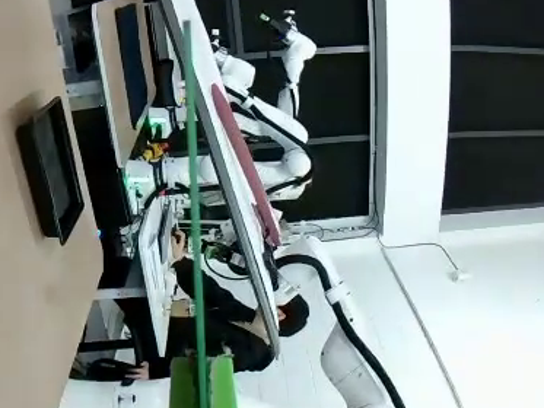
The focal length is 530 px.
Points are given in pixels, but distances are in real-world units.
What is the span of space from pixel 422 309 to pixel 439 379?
849mm

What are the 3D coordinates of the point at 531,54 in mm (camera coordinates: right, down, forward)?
(2657, -1537, 4812)

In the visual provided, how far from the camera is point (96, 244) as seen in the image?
38.00 inches

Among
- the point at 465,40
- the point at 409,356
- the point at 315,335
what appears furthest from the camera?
the point at 465,40

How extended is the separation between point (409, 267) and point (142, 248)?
137.52 inches

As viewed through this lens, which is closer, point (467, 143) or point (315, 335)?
point (315, 335)

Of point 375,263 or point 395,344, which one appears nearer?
point 395,344

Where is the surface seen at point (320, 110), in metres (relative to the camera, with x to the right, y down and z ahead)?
(0.474, -0.909, 5.062)

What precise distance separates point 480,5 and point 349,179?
2224 millimetres

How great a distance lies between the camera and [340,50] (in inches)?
188.59

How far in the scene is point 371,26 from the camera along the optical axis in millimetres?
4680

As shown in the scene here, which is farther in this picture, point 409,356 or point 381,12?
point 381,12

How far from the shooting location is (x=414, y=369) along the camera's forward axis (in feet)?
12.305

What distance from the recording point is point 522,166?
5390 mm

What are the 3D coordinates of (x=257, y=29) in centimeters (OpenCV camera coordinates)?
(-10.7, -159.5, 467.1)

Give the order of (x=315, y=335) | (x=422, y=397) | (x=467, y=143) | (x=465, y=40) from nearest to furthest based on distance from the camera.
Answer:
(x=422, y=397), (x=315, y=335), (x=465, y=40), (x=467, y=143)

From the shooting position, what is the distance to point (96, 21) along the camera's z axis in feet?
5.256

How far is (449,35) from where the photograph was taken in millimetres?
4483

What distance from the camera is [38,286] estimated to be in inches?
25.85

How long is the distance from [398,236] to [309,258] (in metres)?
4.421

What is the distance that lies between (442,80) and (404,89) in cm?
38.4

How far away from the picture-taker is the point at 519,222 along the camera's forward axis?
5.551 m

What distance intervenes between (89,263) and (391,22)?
4108 mm
